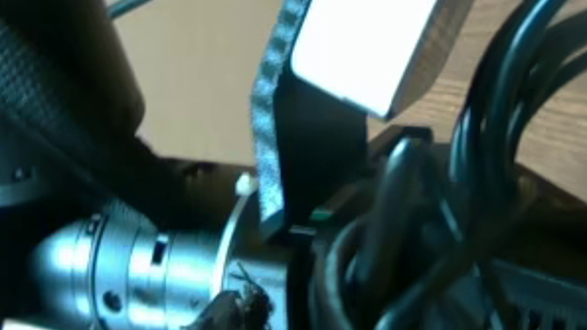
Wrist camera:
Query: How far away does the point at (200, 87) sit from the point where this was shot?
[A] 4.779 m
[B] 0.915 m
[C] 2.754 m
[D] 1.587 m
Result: [B] 0.915 m
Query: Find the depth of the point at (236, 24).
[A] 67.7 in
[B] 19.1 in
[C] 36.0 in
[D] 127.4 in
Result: [C] 36.0 in
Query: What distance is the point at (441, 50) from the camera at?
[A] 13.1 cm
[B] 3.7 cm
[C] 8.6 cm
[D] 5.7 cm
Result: [A] 13.1 cm
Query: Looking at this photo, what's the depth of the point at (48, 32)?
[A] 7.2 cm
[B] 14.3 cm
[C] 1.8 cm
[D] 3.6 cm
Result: [B] 14.3 cm
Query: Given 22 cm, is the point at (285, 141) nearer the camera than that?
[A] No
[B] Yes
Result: [B] Yes
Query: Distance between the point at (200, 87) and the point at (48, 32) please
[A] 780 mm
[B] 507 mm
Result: [A] 780 mm
